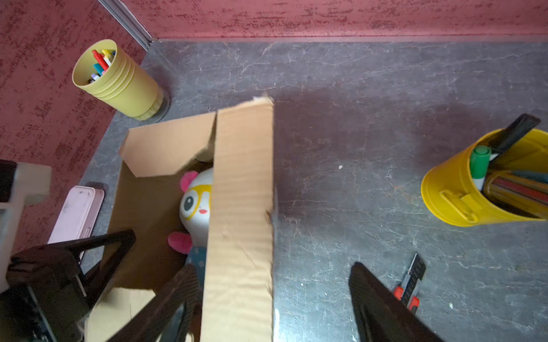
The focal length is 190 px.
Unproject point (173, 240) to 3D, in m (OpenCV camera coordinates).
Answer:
(-0.146, 0.105, 0.289)

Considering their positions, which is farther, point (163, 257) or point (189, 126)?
point (163, 257)

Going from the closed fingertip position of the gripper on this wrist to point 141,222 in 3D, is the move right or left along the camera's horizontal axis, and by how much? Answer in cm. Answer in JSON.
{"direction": "left", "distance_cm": 17.1}

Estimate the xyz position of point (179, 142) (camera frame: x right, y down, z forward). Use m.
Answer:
(-0.119, -0.028, 0.252)

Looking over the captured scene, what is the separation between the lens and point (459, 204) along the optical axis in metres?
0.231

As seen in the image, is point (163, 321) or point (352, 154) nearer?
point (163, 321)

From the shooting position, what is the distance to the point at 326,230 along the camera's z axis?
13.11 inches

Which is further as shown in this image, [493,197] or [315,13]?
[315,13]

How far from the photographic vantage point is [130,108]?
452mm

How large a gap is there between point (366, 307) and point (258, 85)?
0.462 metres

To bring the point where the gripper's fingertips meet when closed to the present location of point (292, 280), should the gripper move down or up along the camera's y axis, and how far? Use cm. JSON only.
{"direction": "down", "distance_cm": 12.9}

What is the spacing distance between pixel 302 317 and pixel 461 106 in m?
0.428

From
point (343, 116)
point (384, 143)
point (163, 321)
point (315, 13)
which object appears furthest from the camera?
point (315, 13)

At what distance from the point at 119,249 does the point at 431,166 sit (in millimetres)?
461

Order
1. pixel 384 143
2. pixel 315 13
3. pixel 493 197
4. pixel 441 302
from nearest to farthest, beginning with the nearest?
1. pixel 493 197
2. pixel 441 302
3. pixel 384 143
4. pixel 315 13

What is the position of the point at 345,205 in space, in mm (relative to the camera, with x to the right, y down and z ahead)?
(130, 65, 336)

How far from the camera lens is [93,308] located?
0.182 meters

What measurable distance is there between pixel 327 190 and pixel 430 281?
0.186m

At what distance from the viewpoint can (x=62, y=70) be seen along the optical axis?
508 millimetres

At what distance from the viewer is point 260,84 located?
468 millimetres

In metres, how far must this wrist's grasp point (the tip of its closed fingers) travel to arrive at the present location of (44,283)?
0.178

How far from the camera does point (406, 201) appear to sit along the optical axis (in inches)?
12.39

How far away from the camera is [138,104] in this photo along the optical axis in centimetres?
45.3

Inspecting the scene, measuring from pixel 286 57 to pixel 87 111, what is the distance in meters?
0.600

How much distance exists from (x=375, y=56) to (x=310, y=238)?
0.376m

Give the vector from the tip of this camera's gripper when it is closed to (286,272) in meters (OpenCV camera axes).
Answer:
(0.027, 0.121, 0.235)

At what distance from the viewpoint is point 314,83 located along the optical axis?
1.402 feet
